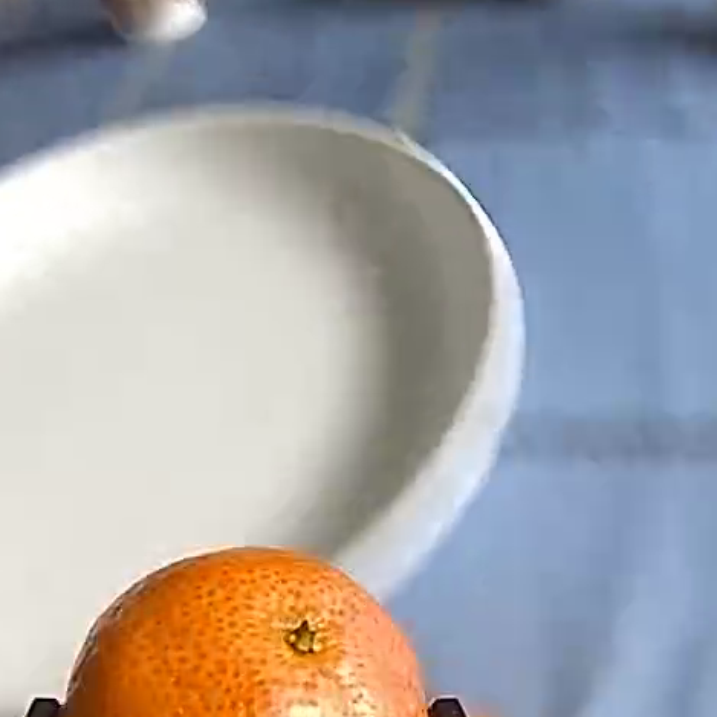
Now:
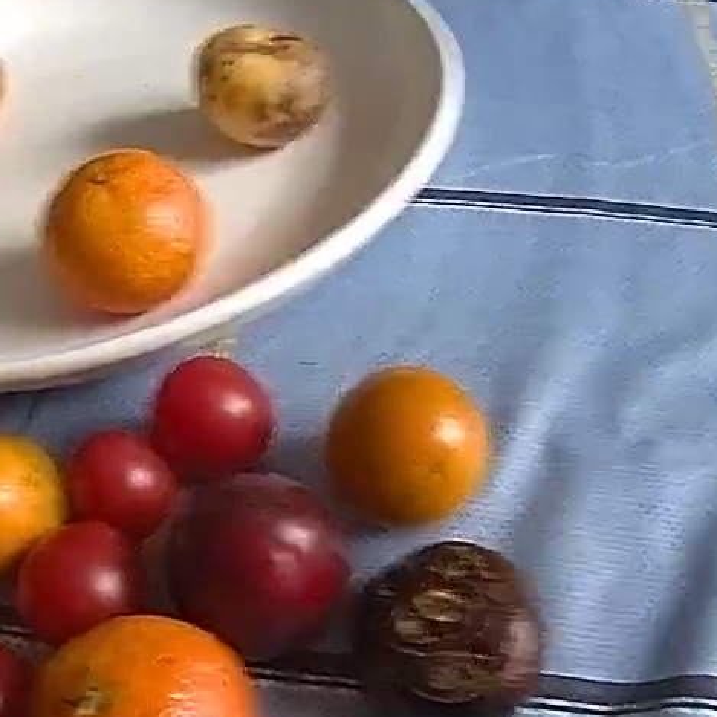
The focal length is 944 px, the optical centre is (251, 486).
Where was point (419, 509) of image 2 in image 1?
out of view
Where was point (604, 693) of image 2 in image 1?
out of view
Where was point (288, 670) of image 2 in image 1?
out of view
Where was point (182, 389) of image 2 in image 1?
out of view
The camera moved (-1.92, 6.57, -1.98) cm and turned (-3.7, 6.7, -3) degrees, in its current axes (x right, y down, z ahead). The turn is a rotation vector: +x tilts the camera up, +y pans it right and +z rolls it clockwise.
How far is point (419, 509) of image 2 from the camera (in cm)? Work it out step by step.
In image 1: out of view, so can't triangulate
Depth: about 20.8 cm
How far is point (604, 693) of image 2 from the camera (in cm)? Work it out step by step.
In image 1: out of view, so can't triangulate
Depth: about 19.3 cm
